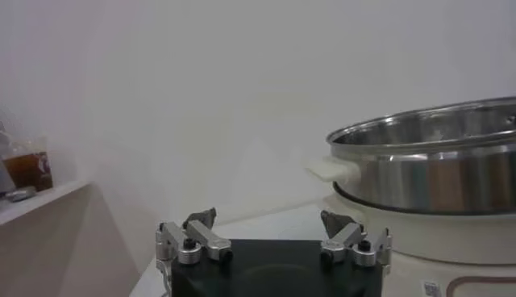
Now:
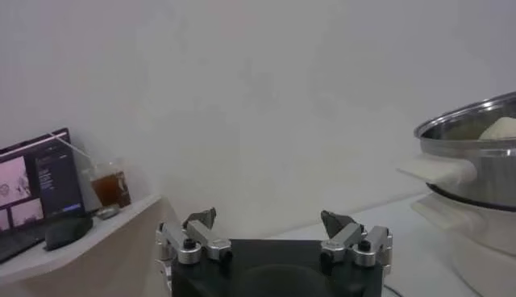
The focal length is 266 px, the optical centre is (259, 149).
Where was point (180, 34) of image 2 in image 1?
[123, 16]
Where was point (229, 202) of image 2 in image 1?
[162, 193]
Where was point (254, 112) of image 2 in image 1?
[194, 105]
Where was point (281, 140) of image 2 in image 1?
[219, 135]
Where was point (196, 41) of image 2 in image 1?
[140, 26]
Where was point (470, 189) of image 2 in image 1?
[356, 188]
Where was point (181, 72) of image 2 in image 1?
[121, 55]
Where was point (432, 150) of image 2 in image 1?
[334, 153]
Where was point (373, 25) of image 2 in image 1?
[313, 37]
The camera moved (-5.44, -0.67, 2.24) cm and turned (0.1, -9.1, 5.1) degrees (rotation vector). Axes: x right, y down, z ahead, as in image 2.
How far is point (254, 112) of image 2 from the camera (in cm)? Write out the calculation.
Match in image 1: (194, 105)
Lens distortion: small
With the camera's turn undone = (194, 105) rotated by (-0.1, 9.1, -5.1) degrees = (234, 111)
Shift in x = 234 - 254 = -20 px
Pixels from centre = 234 - 259 = -25 px
Depth = (focal length * move right - pixels from centre * move ahead) / shift = (266 * (-5.44) - (-25) * 2.24) / (-20) = (-1447.04 - (-56)) / (-20) = -1391.04 / (-20) = 69.6 cm
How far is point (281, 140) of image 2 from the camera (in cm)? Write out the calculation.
Match in image 1: (219, 135)
Lens distortion: small
With the camera's turn undone = (219, 135) rotated by (-0.1, 9.1, -5.1) degrees = (260, 137)
Shift in x = 260 - 281 = -21 px
Pixels from centre = 260 - 259 = 1 px
Depth = (focal length * move right - pixels from centre * move ahead) / shift = (266 * (-5.44) - 1 * 2.24) / (-21) = (-1447.04 - 2.24) / (-21) = -1449.28 / (-21) = 69.0 cm
